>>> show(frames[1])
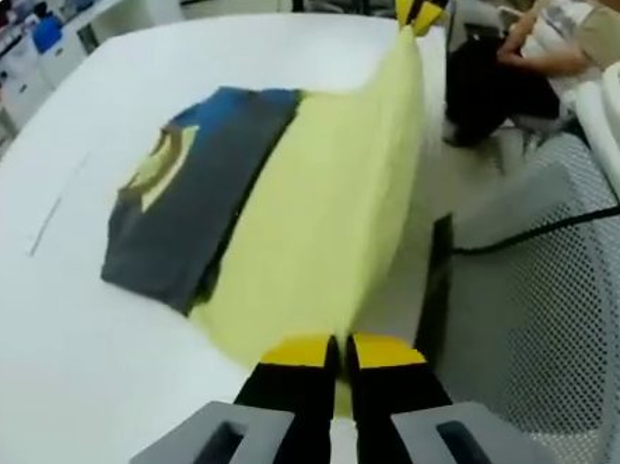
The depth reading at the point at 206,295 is 27.5 cm.
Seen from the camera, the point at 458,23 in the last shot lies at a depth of 108.5 cm.
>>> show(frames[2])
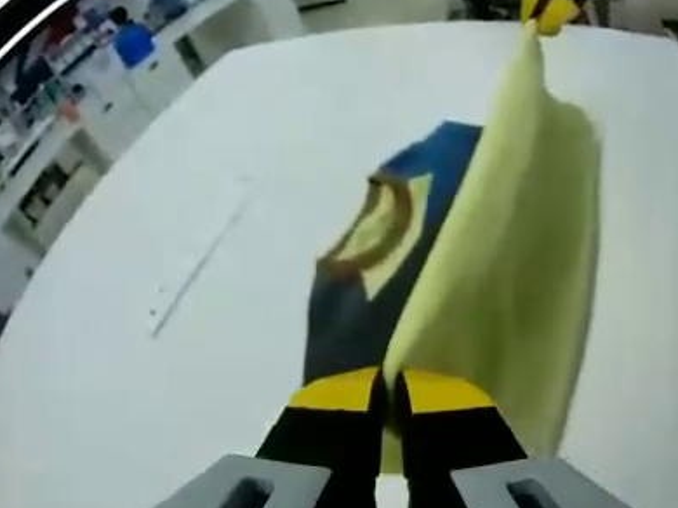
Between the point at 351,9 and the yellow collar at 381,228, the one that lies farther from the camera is the point at 351,9.
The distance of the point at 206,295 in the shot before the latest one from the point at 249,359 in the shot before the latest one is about 7.6 cm.
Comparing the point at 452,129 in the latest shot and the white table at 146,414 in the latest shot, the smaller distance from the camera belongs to the white table at 146,414 in the latest shot.
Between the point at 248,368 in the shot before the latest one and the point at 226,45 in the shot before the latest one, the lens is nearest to the point at 248,368 in the shot before the latest one.
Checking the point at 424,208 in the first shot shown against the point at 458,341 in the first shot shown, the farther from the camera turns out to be the point at 424,208 in the first shot shown.
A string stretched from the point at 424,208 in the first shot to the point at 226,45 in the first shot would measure 53.4 cm.
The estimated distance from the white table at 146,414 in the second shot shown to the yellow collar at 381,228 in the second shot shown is 33.3 cm.
